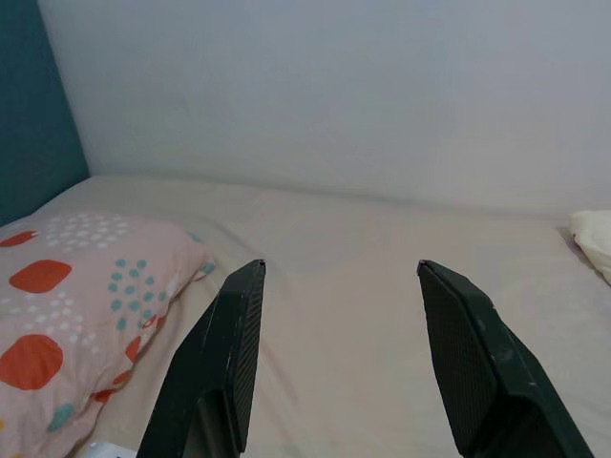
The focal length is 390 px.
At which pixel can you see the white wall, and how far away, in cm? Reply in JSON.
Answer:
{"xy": [333, 85], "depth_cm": 83.1}

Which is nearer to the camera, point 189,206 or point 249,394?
point 249,394

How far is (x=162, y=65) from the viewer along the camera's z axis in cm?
86.2

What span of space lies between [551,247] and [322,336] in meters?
0.545

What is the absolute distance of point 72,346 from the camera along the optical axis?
0.427 metres

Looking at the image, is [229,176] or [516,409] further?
[229,176]

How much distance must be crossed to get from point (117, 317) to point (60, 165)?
0.613 meters

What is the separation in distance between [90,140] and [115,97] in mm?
146

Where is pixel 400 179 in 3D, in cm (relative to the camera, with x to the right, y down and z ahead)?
(22.5, -10.4, 91.2)

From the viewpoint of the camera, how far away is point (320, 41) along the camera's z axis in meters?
0.797

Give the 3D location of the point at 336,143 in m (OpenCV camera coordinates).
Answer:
(0.073, -0.185, 0.890)

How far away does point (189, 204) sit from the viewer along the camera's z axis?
2.867 feet

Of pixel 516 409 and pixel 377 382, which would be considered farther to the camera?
pixel 377 382

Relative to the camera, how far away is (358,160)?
35.60 inches

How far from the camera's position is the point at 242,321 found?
0.079m

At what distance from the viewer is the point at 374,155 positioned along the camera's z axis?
2.926 feet

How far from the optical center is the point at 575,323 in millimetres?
628

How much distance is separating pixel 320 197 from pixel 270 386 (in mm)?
508
